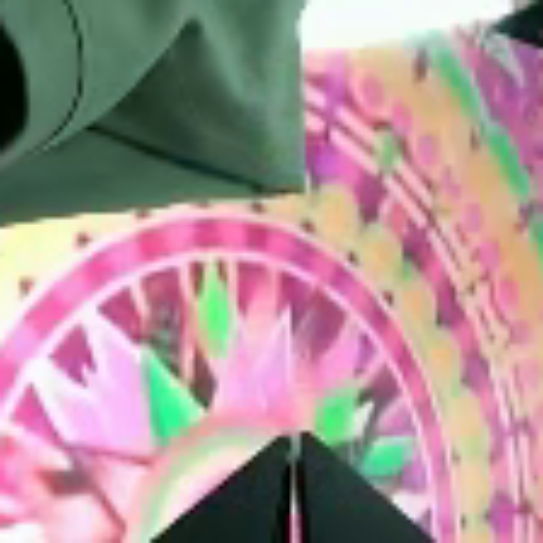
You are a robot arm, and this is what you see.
### Depth-wise, which is further back, the spot at pixel (366, 220) or the spot at pixel (94, 453)?
the spot at pixel (366, 220)

### Report the depth value at the spot at pixel (351, 370).
23.1 in

### Can you tell how far the spot at pixel (317, 191) is from the camera?
22.9 in

